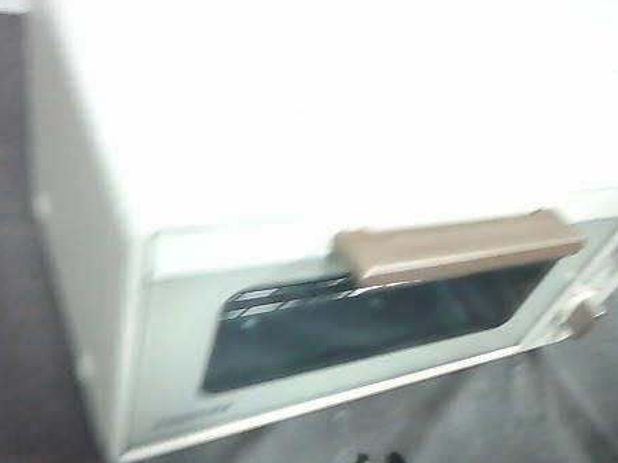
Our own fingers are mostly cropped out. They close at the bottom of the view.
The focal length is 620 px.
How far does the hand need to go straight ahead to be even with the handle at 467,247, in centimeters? It's 15.8 cm.
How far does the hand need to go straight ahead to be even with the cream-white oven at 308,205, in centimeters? It's 12.7 cm.
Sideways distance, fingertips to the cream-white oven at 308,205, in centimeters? Close to 2.8 cm left.
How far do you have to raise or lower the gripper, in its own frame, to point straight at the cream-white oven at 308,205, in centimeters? Move the gripper 3.0 cm up.
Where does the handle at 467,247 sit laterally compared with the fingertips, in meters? Maybe 0.039 m right.
